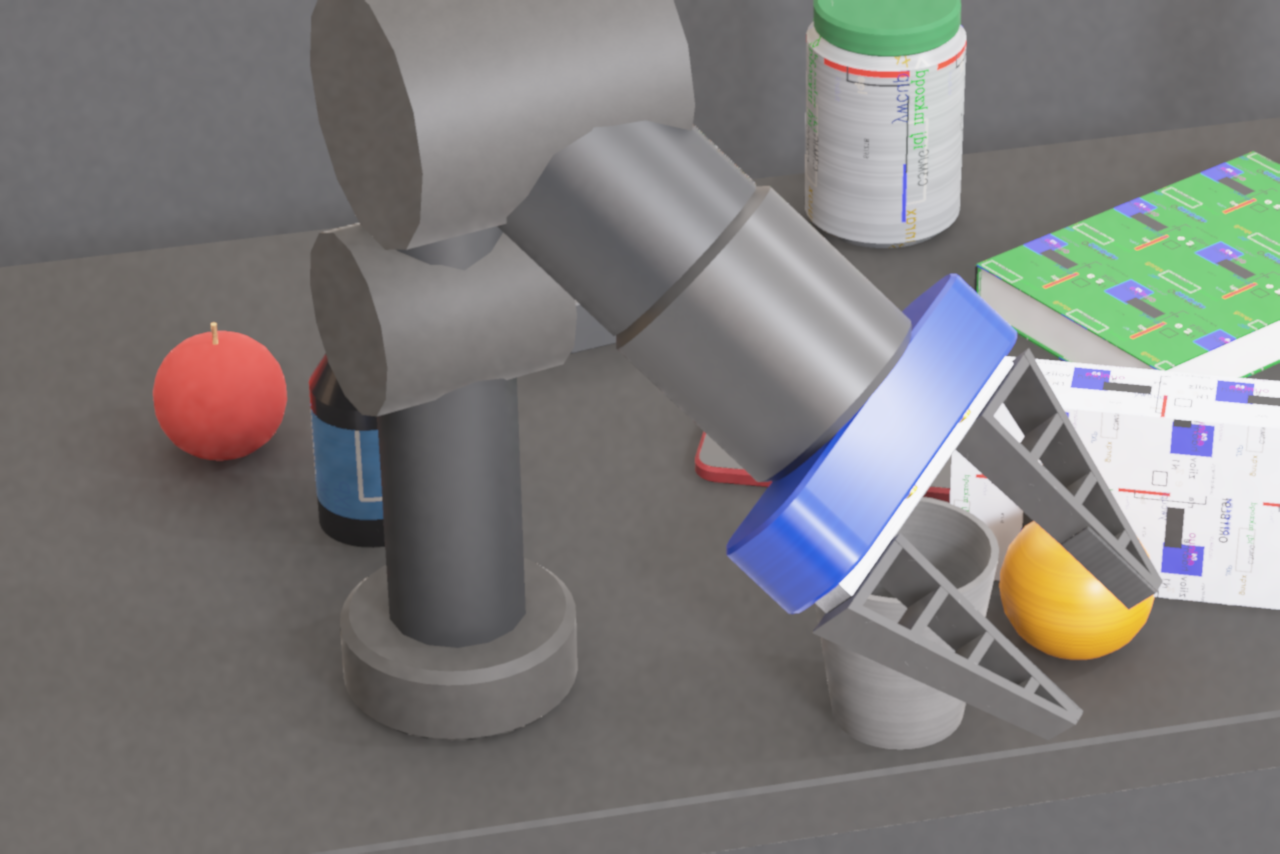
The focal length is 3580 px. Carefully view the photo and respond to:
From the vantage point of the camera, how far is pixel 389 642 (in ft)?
4.796

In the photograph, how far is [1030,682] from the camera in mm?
976

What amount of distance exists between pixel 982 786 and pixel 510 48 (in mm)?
597

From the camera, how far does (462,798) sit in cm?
143.0

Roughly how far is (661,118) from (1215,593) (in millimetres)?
640

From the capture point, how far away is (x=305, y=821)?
1.419m

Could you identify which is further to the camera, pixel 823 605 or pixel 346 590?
pixel 346 590

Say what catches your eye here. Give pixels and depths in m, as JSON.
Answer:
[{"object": "jar", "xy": [884, 119], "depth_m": 1.761}]

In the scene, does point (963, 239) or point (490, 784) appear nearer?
point (490, 784)

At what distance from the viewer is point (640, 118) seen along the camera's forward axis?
959 millimetres

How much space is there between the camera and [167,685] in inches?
58.98

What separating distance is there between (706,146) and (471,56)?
74 millimetres

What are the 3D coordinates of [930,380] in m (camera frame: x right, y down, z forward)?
(0.080, -0.013, 0.987)

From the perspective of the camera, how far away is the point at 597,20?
95.1 cm

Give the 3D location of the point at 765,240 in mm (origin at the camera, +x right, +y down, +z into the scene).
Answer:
(34, -50, 961)

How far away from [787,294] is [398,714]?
1.770 ft

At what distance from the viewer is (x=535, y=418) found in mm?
1673

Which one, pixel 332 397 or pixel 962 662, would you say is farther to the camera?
pixel 332 397
